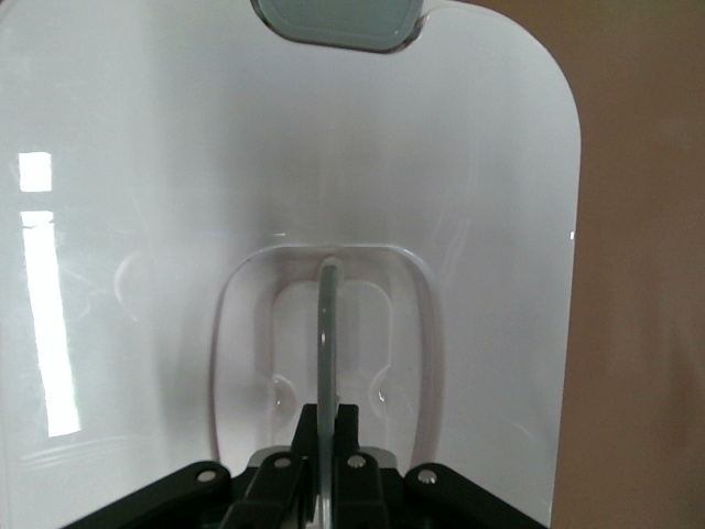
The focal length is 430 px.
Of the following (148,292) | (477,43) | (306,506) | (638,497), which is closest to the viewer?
(306,506)

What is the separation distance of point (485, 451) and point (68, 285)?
0.228 meters

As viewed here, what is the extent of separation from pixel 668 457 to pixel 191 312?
1.596 feet

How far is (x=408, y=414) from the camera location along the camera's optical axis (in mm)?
234

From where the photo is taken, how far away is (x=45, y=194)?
6.63 inches

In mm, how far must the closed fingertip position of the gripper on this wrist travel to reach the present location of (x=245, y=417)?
56

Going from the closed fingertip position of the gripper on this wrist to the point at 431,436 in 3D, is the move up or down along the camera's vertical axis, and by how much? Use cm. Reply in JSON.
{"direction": "down", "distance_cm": 3.1}

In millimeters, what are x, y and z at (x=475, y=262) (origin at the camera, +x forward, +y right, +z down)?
(236, 66, -4)

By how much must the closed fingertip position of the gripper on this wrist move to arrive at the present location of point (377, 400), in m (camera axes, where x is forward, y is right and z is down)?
(0.064, 0.022, 0.008)

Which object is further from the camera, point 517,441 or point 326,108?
point 517,441

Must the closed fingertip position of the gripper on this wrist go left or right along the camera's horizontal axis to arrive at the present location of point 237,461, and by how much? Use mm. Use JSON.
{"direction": "left", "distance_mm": 45}

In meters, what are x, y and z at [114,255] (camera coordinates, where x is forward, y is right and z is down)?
(0.185, -0.105, -0.006)

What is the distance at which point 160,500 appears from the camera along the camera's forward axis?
9.9cm

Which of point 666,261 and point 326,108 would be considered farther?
point 666,261

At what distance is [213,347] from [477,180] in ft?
0.525

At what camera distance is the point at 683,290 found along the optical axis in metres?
0.433

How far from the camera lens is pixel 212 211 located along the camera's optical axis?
0.198 m

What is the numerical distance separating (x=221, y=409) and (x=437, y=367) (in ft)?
0.376

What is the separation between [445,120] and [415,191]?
39mm

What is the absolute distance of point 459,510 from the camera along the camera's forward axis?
0.096m

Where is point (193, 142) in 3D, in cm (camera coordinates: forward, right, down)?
(19.1, -7.3, -5.7)

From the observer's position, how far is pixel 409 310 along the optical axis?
0.230 meters

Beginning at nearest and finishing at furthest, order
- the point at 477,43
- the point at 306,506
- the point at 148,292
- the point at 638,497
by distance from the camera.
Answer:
the point at 306,506, the point at 148,292, the point at 477,43, the point at 638,497

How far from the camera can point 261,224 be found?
0.206 meters

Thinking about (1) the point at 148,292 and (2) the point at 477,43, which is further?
(2) the point at 477,43

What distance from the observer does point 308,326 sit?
206mm

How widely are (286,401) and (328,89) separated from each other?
5.90 inches
